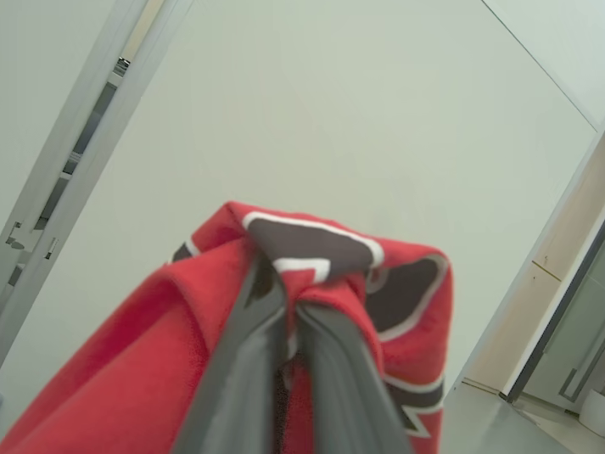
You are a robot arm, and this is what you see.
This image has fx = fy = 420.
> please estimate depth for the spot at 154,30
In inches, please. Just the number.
22.9
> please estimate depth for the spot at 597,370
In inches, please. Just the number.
150.9
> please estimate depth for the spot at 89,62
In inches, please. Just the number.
22.0
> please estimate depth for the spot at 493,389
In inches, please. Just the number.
136.2
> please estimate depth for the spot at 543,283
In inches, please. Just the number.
135.2
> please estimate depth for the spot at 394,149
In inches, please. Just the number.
32.0
